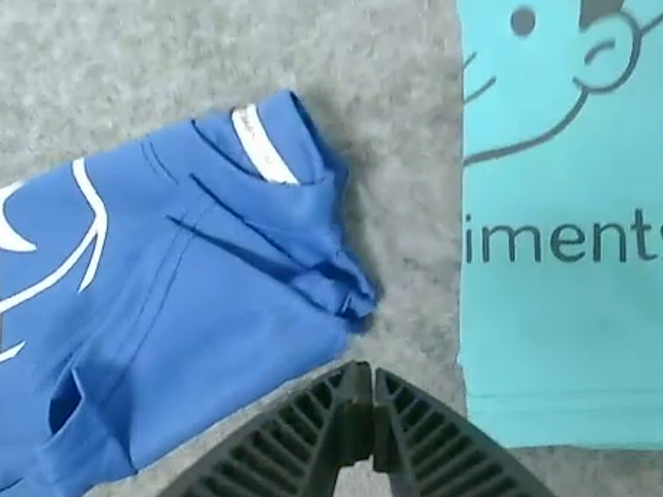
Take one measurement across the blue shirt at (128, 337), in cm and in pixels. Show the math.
Real size ~ 13.0 cm
Opposite edges: (47, 171), (180, 443)
Size in pixels = sqrt((180 - 47)**2 + (443 - 171)**2) = 303 px
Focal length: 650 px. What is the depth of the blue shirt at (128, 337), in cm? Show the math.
Depth = focal length * real size / size in pixels = 650 * 13.0 / 303 = 27.9 cm
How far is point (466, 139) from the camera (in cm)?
22.9
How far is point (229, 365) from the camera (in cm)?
25.8
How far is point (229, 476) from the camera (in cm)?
9.9
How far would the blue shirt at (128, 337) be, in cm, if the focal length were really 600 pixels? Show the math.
Depth = focal length * real size / size in pixels = 600 * 13.0 / 303 = 25.7 cm
